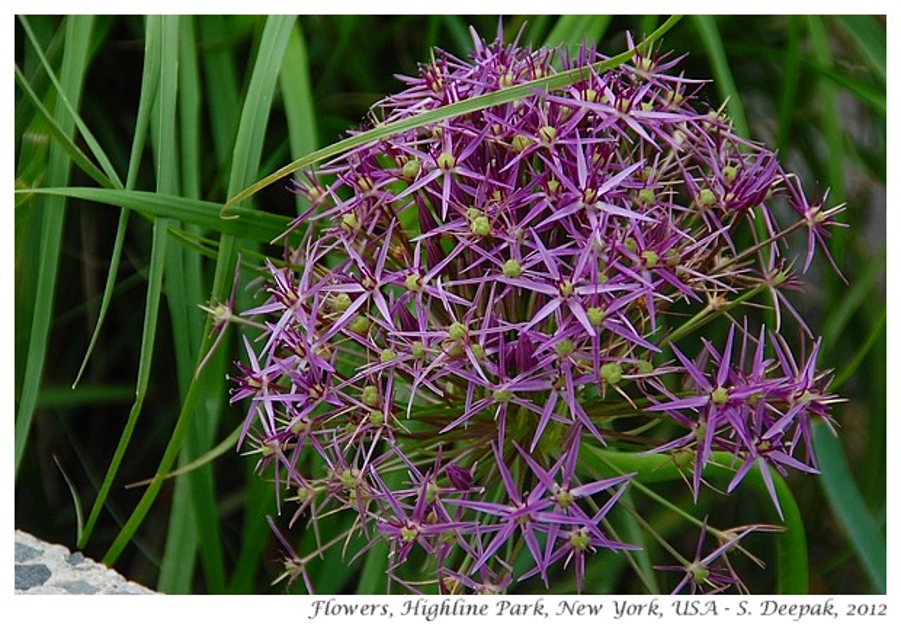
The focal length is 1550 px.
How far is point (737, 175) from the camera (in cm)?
40.7
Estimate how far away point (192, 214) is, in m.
0.431
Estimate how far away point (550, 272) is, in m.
0.379
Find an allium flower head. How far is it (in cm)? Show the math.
Position in the image: (526, 317)
Edges: (273, 470), (775, 160)
Size in pixels = sqrt((775 - 273)^2 + (470 - 160)^2) = 590 px
Physical size ≈ 15.0 cm
Depth = focal length * physical size / size in pixels = 1550 * 15.0 / 590 = 39.4 cm
